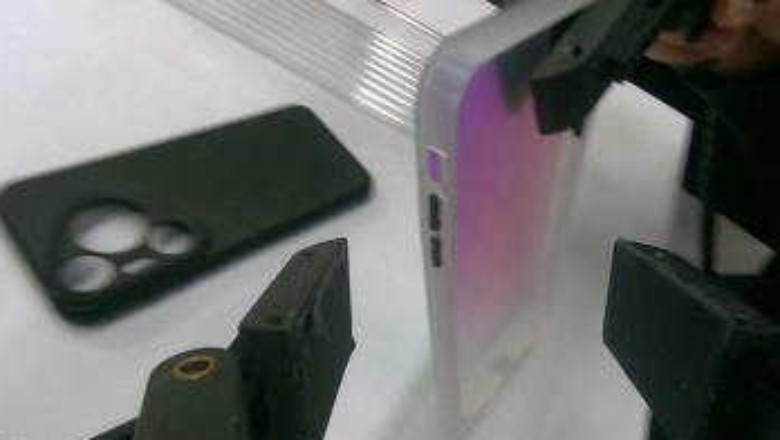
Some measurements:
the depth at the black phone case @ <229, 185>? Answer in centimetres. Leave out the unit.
24.7
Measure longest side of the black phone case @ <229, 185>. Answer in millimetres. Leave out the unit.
159
